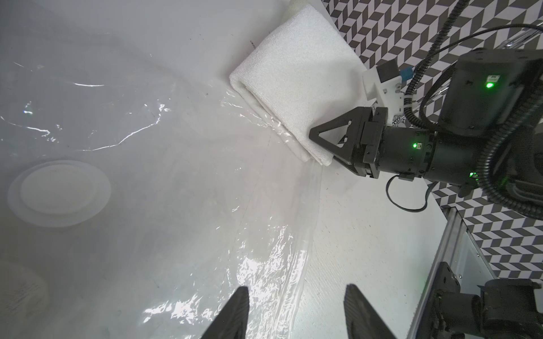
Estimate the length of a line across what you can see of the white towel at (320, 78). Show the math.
Actual size ≈ 19.7 cm
Edge pixels: (271, 125), (352, 49)
Size in the image = √((352 - 271)² + (125 - 49)²) = 111 px
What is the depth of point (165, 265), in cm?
18.4
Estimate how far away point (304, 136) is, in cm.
30.1
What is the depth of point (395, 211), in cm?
41.2
